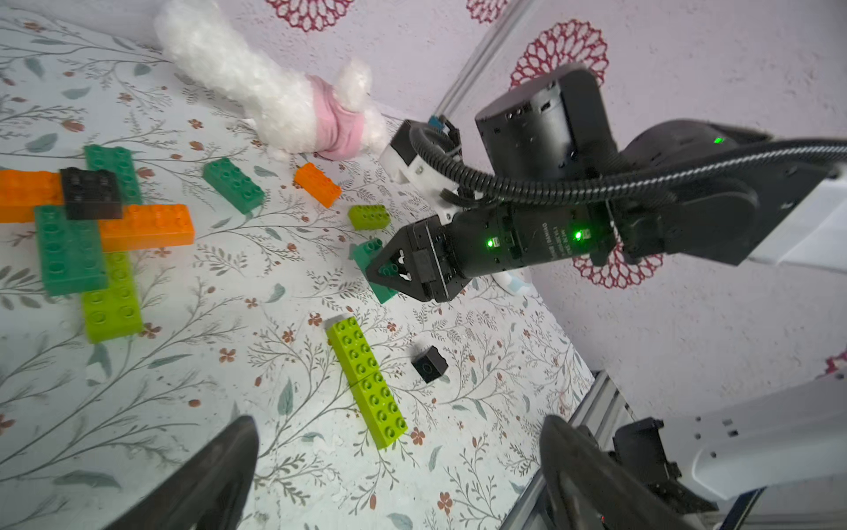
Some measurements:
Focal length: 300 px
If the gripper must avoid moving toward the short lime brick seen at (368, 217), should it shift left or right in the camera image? Right.
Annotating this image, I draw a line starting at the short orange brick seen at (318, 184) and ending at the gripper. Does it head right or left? Right.
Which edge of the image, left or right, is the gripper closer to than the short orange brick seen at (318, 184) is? Right.
